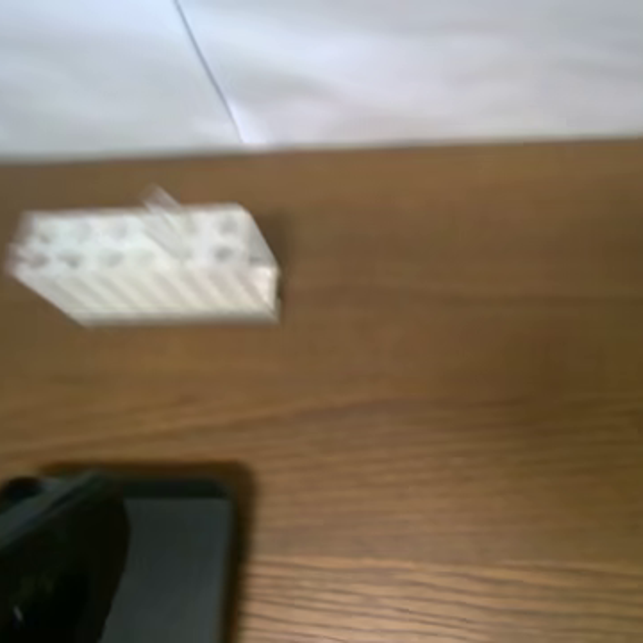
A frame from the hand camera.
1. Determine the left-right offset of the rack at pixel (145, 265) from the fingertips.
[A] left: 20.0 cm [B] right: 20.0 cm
[A] left: 20.0 cm
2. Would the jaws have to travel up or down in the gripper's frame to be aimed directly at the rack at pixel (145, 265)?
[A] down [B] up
[A] down
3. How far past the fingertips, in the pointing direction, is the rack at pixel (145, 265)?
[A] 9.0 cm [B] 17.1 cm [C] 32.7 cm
[C] 32.7 cm
